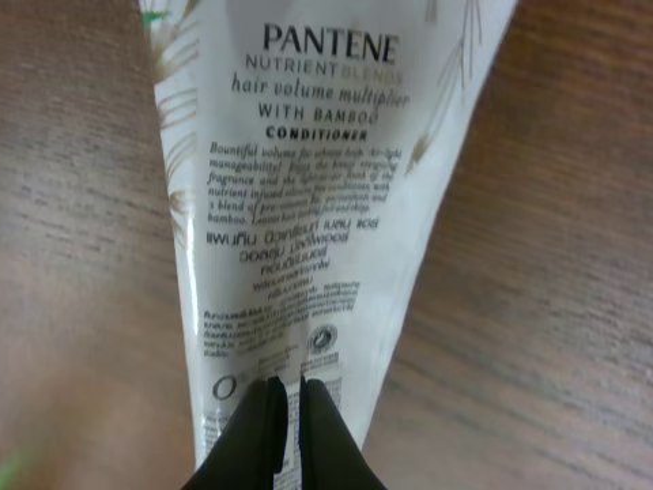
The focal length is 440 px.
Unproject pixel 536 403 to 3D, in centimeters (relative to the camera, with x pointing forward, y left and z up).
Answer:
(13.2, -5.9, -4.5)

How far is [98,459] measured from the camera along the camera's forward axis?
20.8 cm

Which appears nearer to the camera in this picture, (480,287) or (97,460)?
(480,287)

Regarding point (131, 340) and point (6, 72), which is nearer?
point (6, 72)

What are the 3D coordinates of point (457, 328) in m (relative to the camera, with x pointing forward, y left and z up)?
(0.127, -0.036, -0.023)

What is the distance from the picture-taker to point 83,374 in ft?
0.591

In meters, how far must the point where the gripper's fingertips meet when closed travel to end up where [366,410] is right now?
0.058

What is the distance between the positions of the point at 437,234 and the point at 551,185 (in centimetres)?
2.7

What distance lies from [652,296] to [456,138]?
0.059 meters

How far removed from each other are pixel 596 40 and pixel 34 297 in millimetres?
195

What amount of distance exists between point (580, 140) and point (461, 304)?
1.90 inches

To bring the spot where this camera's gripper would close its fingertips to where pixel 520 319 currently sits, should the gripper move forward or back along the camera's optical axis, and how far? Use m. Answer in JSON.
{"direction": "forward", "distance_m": 0.027}

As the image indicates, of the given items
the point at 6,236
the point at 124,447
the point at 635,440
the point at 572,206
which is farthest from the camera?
the point at 124,447

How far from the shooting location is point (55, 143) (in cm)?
13.1

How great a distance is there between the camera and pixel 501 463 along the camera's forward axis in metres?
0.145

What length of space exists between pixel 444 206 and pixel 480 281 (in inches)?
0.89

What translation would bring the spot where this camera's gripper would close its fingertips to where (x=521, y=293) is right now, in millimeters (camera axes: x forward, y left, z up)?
(24, -60, 22)

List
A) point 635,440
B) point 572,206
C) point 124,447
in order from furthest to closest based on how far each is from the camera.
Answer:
1. point 124,447
2. point 635,440
3. point 572,206

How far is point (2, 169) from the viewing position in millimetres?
140

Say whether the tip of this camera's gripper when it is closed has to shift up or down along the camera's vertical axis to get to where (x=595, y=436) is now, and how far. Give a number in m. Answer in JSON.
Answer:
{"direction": "down", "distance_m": 0.019}

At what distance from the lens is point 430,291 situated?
4.87 inches

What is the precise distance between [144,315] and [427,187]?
4.26 inches

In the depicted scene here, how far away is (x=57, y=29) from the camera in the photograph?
114 mm

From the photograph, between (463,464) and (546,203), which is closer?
(546,203)

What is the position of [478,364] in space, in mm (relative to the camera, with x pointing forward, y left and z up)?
(130, -43, -34)

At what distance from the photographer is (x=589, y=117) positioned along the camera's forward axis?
0.319 feet

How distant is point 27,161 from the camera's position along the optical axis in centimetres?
13.6
